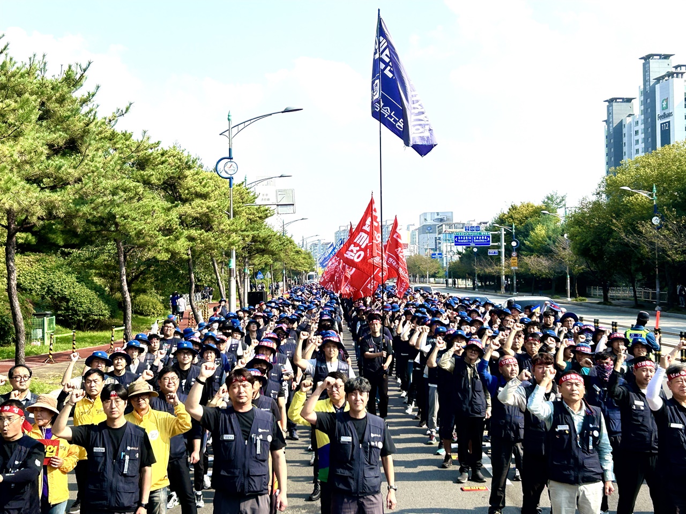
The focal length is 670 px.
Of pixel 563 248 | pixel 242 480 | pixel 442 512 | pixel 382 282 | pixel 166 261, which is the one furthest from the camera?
pixel 563 248

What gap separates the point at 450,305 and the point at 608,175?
37.3 m

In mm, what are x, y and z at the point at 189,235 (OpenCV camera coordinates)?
(-5589, -773, 24516)

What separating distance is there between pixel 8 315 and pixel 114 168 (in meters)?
8.64

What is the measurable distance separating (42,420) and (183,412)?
1.14m

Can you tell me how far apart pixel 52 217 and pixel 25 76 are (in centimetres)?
315

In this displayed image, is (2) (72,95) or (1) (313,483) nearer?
(1) (313,483)

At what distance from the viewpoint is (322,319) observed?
13.1m

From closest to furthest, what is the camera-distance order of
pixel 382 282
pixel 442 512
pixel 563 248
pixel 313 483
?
pixel 442 512 → pixel 313 483 → pixel 382 282 → pixel 563 248

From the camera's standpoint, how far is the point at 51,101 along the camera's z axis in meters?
15.3

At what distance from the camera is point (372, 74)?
14.9m

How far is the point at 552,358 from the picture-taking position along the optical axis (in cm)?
598

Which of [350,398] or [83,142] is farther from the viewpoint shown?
[83,142]

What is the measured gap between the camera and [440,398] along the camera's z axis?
343 inches

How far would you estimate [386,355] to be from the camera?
10328 millimetres

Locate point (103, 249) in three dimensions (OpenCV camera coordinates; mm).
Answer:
(-8542, -258, 23906)

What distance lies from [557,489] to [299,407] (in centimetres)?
217

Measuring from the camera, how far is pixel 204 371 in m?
5.35

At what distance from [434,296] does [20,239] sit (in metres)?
16.6

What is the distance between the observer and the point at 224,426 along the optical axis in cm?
512

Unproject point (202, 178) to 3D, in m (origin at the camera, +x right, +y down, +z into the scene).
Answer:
(-5.59, -3.15, 26.78)

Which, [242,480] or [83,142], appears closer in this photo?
[242,480]

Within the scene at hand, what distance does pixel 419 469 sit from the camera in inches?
335
